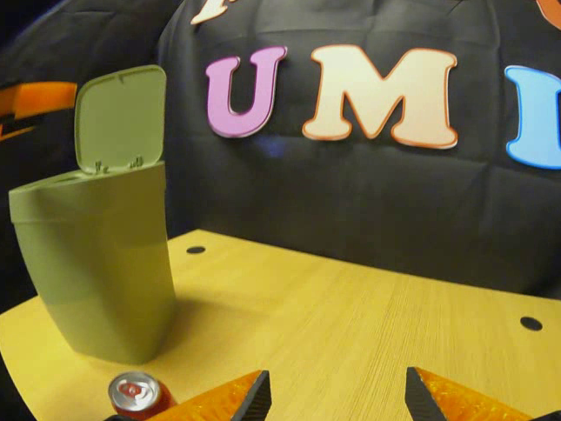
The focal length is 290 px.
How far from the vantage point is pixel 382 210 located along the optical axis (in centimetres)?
60.4

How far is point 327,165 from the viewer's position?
63.9 cm

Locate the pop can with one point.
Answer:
(136, 394)

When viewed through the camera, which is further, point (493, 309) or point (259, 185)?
point (259, 185)

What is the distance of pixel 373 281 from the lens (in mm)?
544

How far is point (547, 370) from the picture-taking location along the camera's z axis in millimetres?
205

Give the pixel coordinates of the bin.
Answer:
(96, 277)

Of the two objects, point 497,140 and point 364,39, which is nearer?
point 497,140

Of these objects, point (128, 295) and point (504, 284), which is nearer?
point (128, 295)

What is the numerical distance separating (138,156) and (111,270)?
0.223 metres

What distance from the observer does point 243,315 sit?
43.1 cm

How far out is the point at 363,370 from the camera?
29.7cm

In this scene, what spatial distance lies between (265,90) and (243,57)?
16.6 cm

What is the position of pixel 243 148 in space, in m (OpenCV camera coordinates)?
(-0.106, -0.192, 0.737)

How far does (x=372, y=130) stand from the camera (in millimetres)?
572

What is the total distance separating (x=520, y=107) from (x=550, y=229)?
0.332 metres

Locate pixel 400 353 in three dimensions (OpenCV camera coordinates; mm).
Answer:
(166, 233, 321)

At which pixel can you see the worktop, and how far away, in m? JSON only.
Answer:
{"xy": [348, 320], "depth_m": 0.413}

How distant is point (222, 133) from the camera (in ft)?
2.495

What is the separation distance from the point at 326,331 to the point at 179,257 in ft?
1.420
